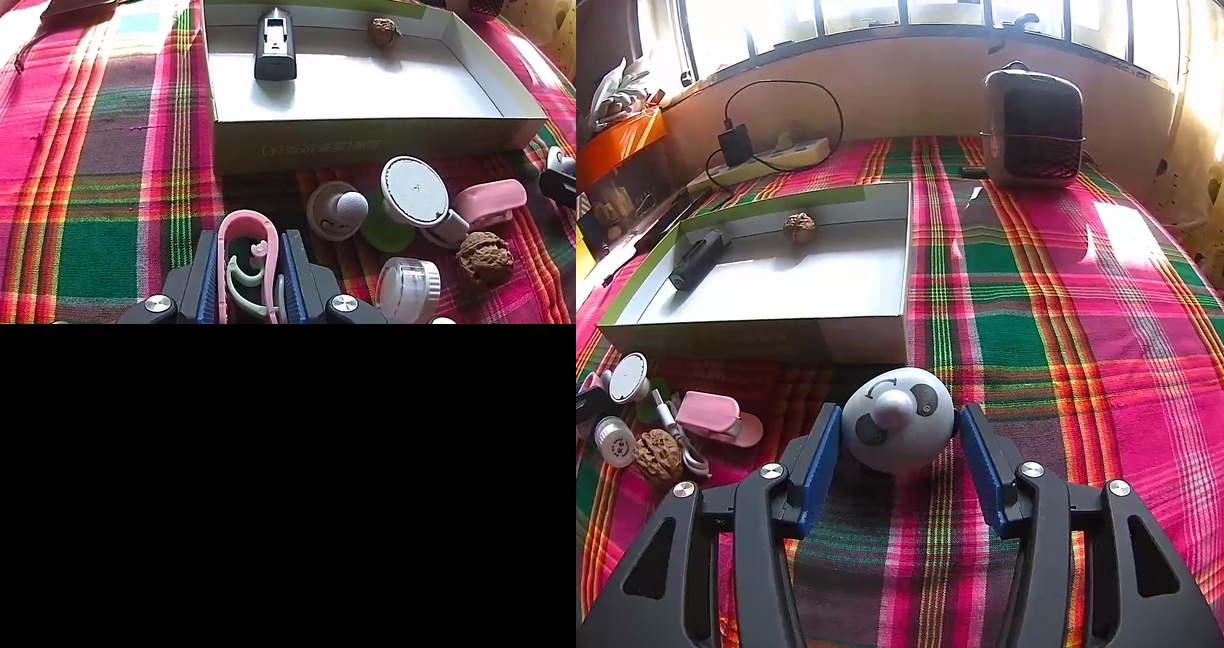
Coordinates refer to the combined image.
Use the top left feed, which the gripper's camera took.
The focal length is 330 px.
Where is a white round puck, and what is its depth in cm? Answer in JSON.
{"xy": [416, 189], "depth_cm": 12.4}
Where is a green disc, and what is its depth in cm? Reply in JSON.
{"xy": [388, 234], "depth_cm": 13.9}
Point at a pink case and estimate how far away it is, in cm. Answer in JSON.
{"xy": [492, 202], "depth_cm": 13.6}
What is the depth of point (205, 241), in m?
0.108
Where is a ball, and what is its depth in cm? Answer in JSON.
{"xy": [352, 204], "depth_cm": 12.0}
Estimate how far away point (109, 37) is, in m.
0.234
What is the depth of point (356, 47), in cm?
24.6
